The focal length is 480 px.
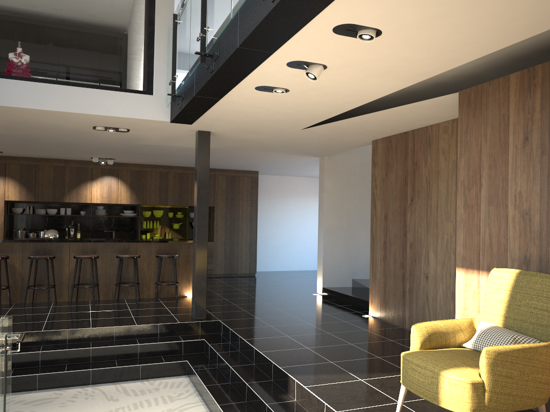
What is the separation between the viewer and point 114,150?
29.6 ft

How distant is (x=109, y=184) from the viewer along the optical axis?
36.0ft

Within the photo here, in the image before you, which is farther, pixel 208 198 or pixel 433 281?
pixel 208 198

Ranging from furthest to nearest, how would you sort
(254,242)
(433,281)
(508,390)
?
(254,242)
(433,281)
(508,390)

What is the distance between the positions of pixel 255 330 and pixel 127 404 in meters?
1.79

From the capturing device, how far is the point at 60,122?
253 inches

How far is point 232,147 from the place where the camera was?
8.32 meters

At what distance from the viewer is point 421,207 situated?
621 centimetres

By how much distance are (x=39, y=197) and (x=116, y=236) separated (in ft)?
6.74

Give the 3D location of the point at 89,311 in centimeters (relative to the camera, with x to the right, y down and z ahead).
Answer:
(-279, 149, 718)

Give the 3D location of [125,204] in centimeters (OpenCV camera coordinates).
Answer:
(-367, -19, 1169)

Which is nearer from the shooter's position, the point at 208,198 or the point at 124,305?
the point at 208,198

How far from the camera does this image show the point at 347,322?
6.79 metres

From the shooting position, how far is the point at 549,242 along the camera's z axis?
11.8ft

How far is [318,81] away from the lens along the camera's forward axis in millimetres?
4287

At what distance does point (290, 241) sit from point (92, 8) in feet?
66.8

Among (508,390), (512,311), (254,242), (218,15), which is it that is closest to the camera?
(508,390)

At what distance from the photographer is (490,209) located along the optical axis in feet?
13.5

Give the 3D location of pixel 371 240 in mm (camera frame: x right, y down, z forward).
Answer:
(1476, 422, 7289)

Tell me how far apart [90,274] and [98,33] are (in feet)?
70.0

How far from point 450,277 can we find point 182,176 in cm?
749

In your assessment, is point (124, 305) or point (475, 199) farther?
point (124, 305)

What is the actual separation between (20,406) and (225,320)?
106 inches
